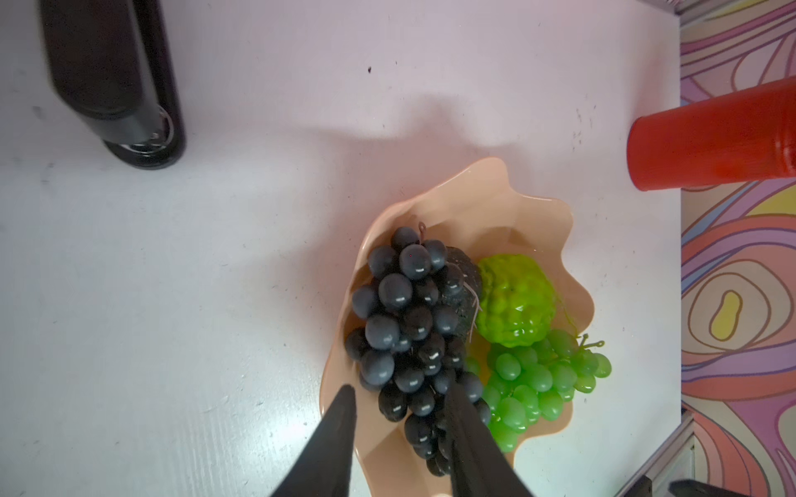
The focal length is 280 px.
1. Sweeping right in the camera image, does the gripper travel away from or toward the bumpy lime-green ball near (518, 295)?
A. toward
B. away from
A
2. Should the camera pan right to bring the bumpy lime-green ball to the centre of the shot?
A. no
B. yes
B
